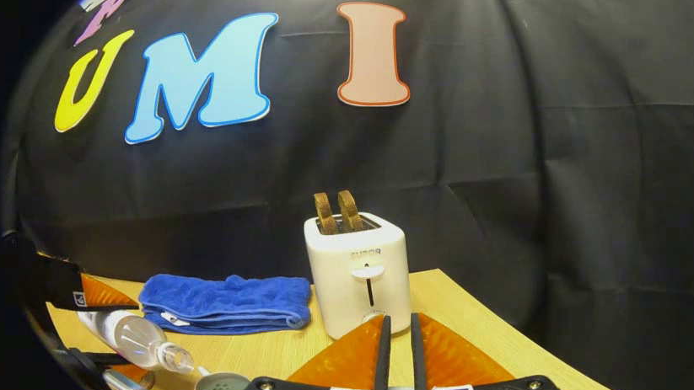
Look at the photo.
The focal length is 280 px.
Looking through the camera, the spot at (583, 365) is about 248 mm away.
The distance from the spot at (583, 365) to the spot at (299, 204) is 666 mm.
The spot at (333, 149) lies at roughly 523 mm from the camera.
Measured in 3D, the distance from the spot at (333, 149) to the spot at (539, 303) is 546 mm.
